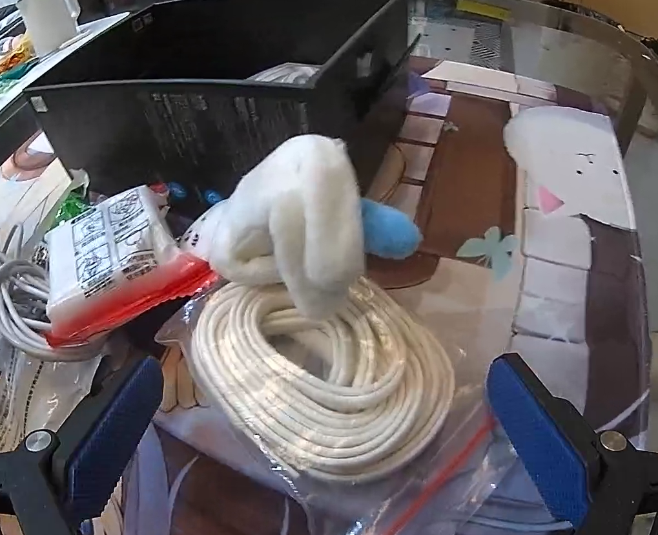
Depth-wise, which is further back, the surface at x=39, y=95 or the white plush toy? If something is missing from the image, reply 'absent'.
the surface at x=39, y=95
